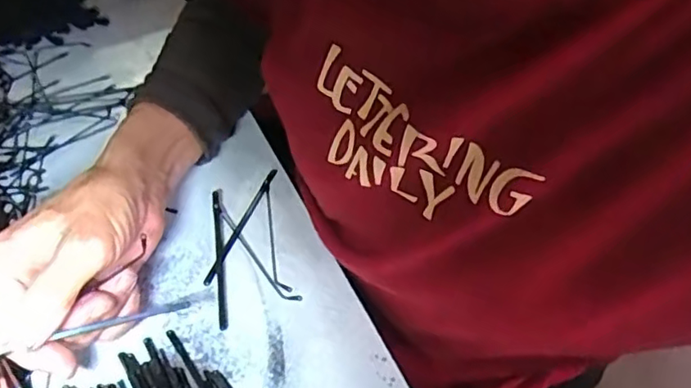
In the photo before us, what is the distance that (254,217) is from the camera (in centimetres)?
40.3

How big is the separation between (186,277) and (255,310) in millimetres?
49

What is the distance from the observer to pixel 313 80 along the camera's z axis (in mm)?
300

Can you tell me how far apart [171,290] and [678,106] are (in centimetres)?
29.0

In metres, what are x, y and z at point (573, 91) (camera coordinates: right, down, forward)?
(0.078, -0.035, 0.204)

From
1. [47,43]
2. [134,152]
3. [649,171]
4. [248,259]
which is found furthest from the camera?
[47,43]

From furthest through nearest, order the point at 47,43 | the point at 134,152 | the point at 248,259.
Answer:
1. the point at 47,43
2. the point at 248,259
3. the point at 134,152

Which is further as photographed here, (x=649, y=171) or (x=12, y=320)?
(x=12, y=320)

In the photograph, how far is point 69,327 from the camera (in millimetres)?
290

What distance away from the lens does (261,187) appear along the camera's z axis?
0.42 metres

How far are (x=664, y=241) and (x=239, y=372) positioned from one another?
0.23m

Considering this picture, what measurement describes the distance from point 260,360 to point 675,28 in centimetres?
26.4

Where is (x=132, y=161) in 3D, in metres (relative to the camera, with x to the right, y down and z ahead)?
(-0.119, -0.018, 0.333)

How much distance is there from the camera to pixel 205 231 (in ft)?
1.29

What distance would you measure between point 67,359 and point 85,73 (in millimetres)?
275

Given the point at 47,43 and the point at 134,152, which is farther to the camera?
the point at 47,43

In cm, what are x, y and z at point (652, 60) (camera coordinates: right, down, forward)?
(9.6, -4.2, 18.7)

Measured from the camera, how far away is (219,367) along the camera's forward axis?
338 mm

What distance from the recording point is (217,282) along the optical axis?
369mm

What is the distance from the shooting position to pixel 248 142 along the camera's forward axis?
0.45m

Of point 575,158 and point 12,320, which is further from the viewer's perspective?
point 12,320

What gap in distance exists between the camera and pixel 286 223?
405 mm

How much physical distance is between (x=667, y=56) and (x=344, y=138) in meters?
0.15
